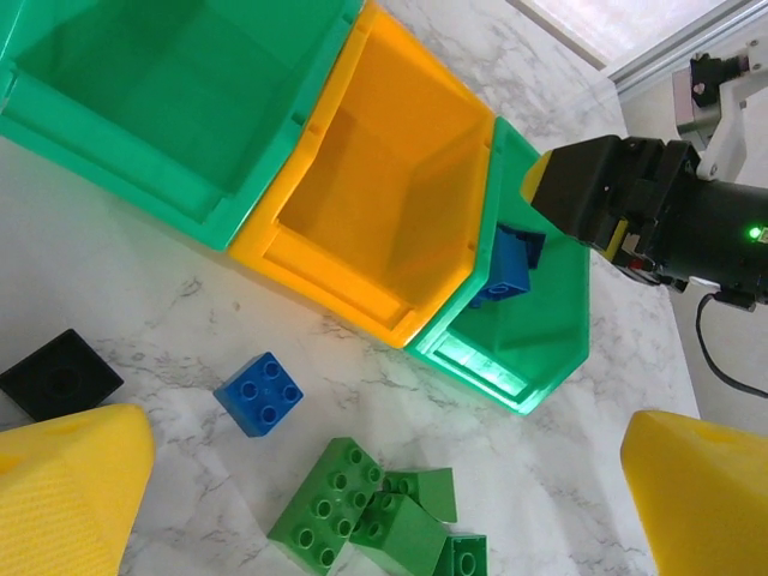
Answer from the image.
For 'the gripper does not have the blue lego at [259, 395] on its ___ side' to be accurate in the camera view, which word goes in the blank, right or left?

right

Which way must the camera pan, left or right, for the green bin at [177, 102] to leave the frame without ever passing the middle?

right

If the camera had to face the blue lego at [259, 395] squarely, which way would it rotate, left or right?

left

